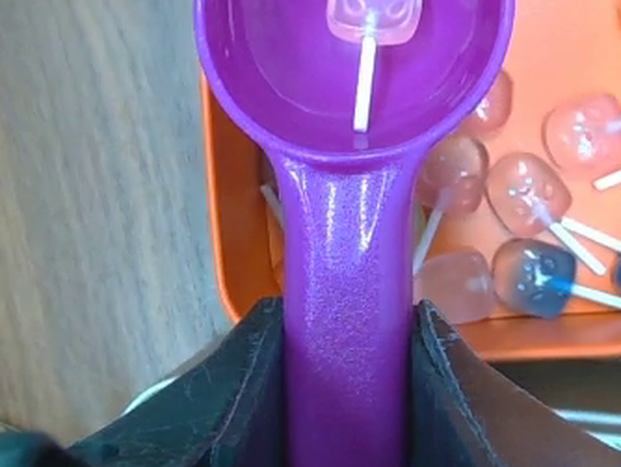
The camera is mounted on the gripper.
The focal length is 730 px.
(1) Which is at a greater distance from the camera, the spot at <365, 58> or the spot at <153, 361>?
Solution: the spot at <153, 361>
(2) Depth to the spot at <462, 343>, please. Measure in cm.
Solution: 11.6 cm
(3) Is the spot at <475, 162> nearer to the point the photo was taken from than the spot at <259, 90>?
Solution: no
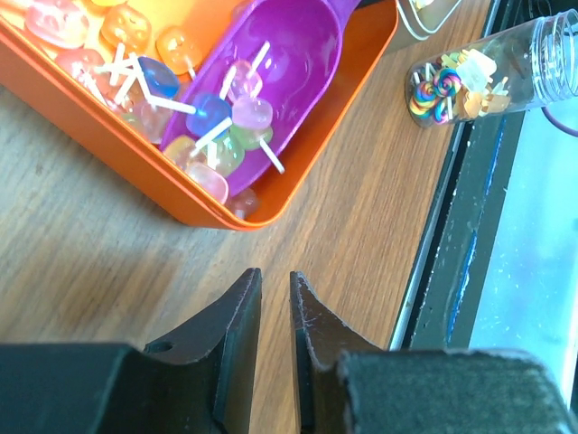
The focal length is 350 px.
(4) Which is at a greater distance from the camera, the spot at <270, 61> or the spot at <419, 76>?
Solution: the spot at <419, 76>
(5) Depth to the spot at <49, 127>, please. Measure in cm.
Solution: 15.4 cm
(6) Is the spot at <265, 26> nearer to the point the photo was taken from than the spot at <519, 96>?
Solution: yes
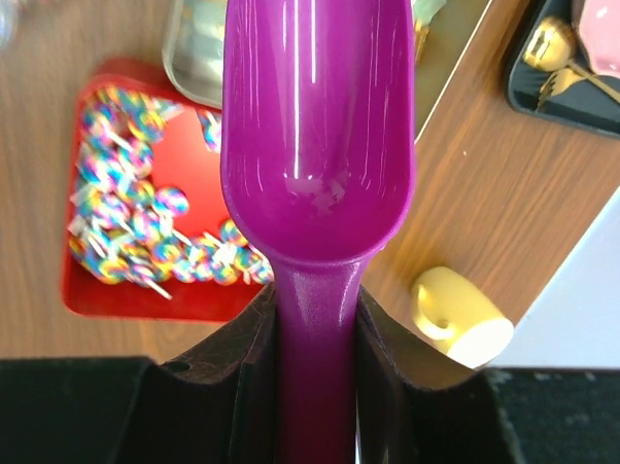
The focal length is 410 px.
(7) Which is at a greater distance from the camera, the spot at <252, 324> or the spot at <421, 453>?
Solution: the spot at <252, 324>
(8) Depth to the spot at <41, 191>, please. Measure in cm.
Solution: 30.6 cm
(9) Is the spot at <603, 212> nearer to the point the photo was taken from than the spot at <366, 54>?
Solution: no
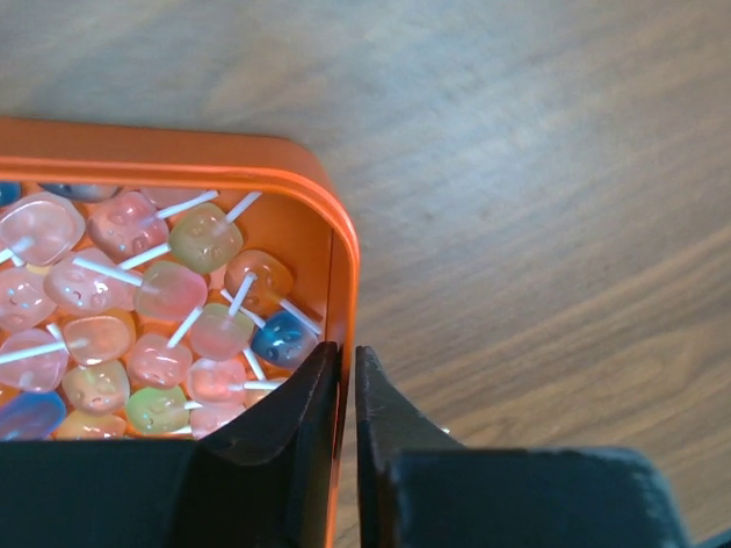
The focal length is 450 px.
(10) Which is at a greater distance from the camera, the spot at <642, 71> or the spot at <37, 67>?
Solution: the spot at <642, 71>
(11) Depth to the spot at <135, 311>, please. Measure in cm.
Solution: 15.4 cm
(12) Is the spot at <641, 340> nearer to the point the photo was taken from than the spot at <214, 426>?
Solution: no
